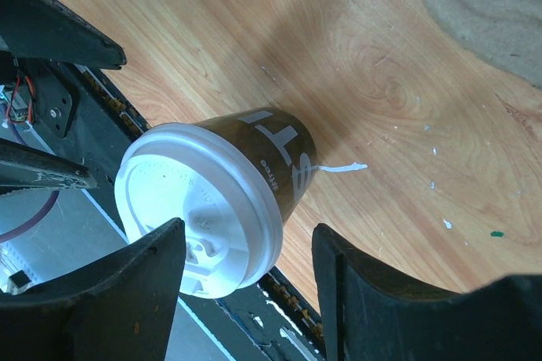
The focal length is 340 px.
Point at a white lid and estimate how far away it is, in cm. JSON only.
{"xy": [189, 179], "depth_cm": 13.7}
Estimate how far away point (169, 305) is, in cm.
12.2
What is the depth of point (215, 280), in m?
0.158
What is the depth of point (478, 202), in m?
0.186
